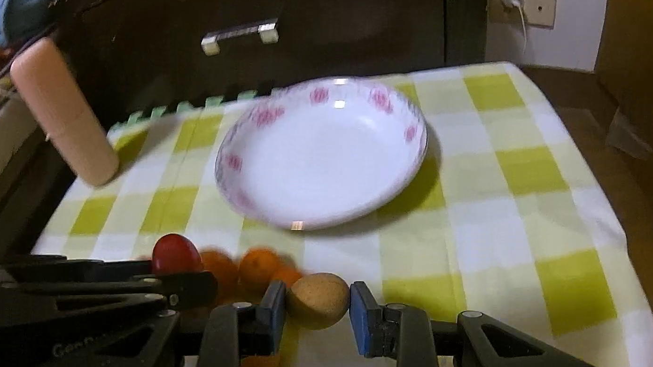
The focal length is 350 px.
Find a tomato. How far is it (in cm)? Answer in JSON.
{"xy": [173, 256], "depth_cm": 17.5}
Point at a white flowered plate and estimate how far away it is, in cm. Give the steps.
Position in the image: (322, 152)
Opposite edges: (218, 187), (423, 119)
Apparent size = √((423 − 218)² + (187 − 119)²) = 216 px
Real size ≈ 18.1 cm
Depth = focal length × real size / apparent size = 350 × 18.1 / 216 = 29.3 cm
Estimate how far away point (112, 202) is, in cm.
34.9
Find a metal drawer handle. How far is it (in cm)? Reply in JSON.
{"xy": [264, 29], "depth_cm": 33.9}
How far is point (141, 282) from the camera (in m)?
0.132
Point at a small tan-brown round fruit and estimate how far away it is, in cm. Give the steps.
Position in the image: (319, 298)
Opposite edges: (317, 273), (317, 329)
Apparent size = 329 − 273 = 56 px
Real size ≈ 2.3 cm
Depth = focal length × real size / apparent size = 350 × 2.3 / 56 = 14.4 cm
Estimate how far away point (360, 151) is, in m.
0.308
